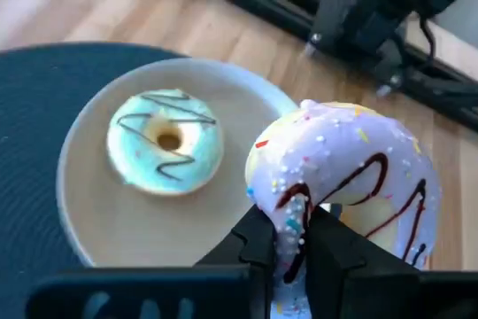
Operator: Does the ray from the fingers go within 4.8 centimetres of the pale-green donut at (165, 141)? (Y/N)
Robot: N
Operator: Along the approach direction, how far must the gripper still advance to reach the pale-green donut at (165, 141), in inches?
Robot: around 4.5 inches
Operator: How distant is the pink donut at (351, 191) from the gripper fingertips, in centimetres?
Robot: around 2.5 centimetres
